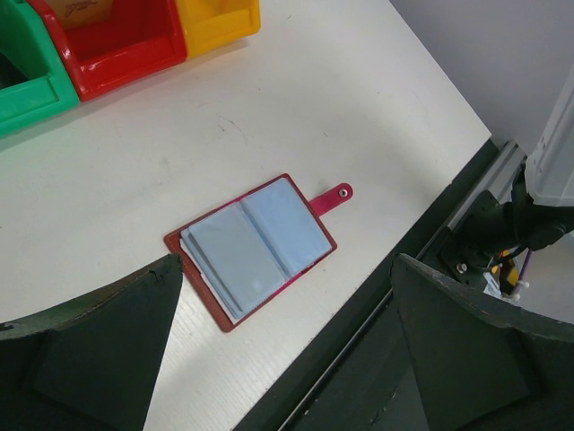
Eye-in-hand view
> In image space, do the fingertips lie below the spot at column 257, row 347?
No.
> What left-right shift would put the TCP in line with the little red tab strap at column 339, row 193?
Best guess: 0.060m to the right.
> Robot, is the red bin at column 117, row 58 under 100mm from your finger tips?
no
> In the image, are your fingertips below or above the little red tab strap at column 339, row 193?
In the image, the fingertips are below the little red tab strap at column 339, row 193.
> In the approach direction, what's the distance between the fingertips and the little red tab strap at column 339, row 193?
The little red tab strap at column 339, row 193: 0.201m.
